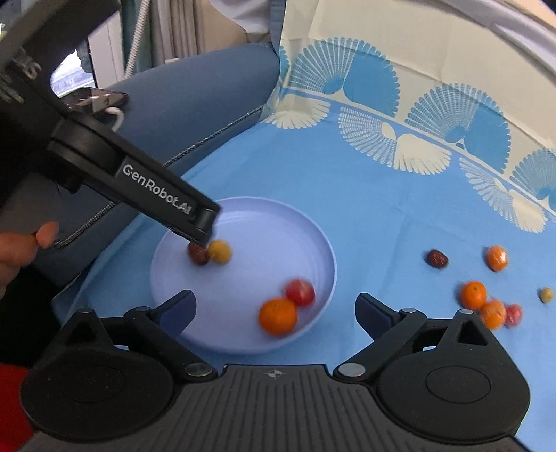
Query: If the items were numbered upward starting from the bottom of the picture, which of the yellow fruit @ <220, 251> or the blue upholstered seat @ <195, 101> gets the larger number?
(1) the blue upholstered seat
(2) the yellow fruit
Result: (1)
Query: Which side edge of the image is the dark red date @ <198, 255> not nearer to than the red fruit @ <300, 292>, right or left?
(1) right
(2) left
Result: (1)
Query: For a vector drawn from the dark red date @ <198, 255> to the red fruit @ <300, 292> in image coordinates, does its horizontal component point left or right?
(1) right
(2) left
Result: (1)
